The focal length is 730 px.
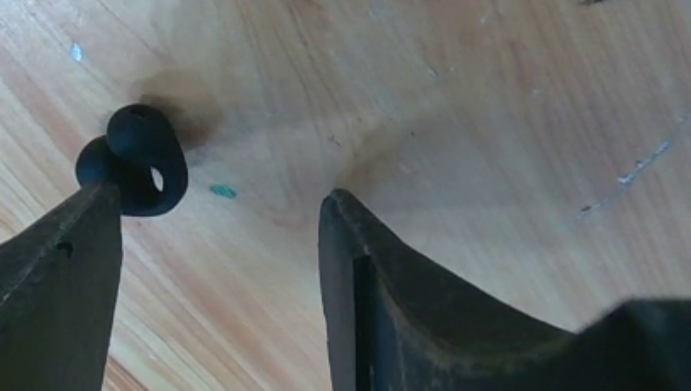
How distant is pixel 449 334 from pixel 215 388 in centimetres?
17.0

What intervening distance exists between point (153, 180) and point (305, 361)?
0.075 metres

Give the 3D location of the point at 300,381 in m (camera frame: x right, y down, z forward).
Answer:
(-0.014, 0.053, 0.215)

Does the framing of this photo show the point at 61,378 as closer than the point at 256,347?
Yes

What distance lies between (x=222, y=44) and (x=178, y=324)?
0.104 meters

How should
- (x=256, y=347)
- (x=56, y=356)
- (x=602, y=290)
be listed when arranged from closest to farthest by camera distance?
(x=56, y=356), (x=602, y=290), (x=256, y=347)

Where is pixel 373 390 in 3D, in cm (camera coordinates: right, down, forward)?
(0.3, 2.4, 9.5)

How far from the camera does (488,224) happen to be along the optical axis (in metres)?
0.150

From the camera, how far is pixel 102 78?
0.144 meters

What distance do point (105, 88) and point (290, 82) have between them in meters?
0.041

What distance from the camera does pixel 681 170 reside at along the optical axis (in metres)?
0.130

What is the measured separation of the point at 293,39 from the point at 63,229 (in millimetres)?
51

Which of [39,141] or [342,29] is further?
[39,141]

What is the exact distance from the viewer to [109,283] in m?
0.138

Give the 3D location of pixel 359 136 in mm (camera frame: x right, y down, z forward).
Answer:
(2, -11, 140)

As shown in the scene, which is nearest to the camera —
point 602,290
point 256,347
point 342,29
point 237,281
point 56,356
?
point 56,356

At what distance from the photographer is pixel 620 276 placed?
0.152 m

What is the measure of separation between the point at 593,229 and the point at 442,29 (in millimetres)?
51

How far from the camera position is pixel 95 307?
0.126m

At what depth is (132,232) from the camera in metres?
0.181

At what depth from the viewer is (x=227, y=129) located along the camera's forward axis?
0.482 ft

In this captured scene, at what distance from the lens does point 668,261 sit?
146mm

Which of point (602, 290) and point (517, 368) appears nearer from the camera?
point (517, 368)
